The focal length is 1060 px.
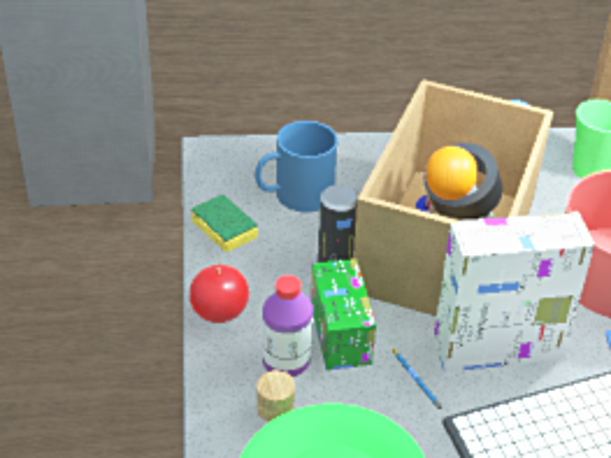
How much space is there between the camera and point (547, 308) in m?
1.310

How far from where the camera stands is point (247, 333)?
4.622 ft

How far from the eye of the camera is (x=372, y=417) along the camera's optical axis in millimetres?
1284

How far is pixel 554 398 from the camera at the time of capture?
4.307ft

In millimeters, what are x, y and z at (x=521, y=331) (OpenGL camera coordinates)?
(275, -131, -1332)

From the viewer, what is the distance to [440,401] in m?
1.329

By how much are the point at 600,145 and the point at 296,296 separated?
611mm

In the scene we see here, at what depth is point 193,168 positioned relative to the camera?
166.5 cm

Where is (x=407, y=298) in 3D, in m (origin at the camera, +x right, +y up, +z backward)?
(0.139, -0.095, -1.437)

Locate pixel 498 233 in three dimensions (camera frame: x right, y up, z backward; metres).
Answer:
(0.232, -0.006, -1.257)

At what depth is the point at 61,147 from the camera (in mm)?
2627

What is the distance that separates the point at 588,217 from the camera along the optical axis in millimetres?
1554

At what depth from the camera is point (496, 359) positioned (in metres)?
1.362
